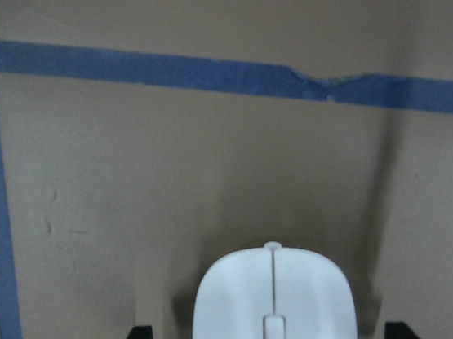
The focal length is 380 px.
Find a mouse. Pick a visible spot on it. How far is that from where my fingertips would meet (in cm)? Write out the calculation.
Where the fingertips would meet: at (267, 334), depth ≈ 16.0 cm
Mouse: at (275, 317), depth ≈ 12.6 cm
Forward = object depth - fingertip depth = 12.6 - 16.0 = -3.4 cm
Right of the fingertips ≈ 0.0 cm
Down from the fingertips ≈ -1.9 cm
Distance = √(forward² + right² + down²) = √((-3.4)² + 0.0² + (-1.9)²) = 3.9 cm
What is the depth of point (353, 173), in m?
0.129
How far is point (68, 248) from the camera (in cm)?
14.4
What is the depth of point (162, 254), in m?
0.143
